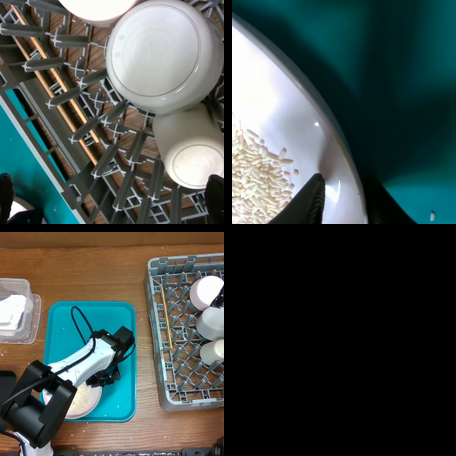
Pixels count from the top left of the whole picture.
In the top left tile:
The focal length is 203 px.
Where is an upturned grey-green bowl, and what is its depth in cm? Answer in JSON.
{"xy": [163, 53], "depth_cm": 17.1}
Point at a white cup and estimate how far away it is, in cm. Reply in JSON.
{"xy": [194, 155], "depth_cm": 17.4}
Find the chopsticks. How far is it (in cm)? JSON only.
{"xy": [59, 80], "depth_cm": 29.8}
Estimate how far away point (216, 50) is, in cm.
16.2
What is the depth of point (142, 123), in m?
0.304
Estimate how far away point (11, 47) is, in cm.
31.1
